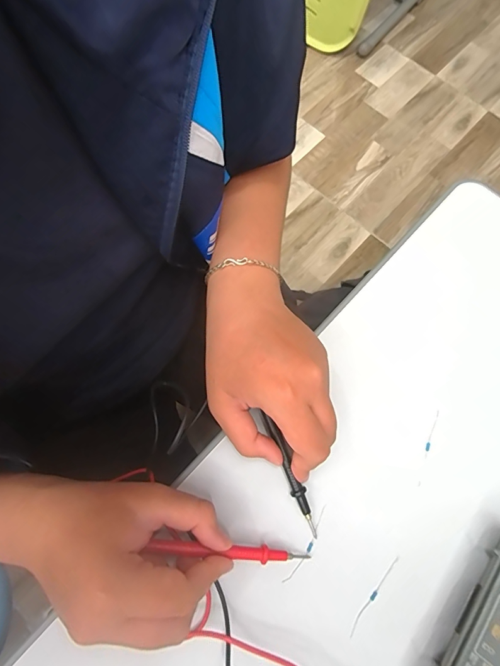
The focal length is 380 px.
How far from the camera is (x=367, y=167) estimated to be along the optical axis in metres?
1.088

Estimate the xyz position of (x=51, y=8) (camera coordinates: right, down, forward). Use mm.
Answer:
(-71, -116, 135)

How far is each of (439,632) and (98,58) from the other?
14.38 inches

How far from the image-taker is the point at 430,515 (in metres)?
0.264

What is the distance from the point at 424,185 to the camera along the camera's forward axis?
1.081 m

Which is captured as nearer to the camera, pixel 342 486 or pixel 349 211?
pixel 342 486

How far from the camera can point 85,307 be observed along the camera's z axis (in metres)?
0.249

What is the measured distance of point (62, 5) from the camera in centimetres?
13.5

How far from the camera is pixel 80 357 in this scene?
0.913ft

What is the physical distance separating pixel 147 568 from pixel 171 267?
199 mm

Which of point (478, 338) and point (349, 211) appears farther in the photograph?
point (349, 211)

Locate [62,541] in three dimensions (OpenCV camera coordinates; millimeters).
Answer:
(-101, 113, 204)

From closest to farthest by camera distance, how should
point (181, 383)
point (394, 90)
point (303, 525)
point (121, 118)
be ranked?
point (121, 118), point (303, 525), point (181, 383), point (394, 90)

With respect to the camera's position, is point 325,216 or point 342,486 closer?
point 342,486

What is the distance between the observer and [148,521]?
22.3 centimetres

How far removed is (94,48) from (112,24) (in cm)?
1.1

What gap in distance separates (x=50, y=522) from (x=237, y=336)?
15.0cm

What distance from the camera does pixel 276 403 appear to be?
0.724 ft

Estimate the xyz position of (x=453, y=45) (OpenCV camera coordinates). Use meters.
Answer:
(0.667, -0.943, 1.237)

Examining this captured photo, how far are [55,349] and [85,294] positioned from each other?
0.041m

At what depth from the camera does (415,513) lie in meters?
0.264

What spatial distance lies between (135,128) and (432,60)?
1425mm

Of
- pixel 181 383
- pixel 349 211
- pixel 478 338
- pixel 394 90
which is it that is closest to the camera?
pixel 478 338
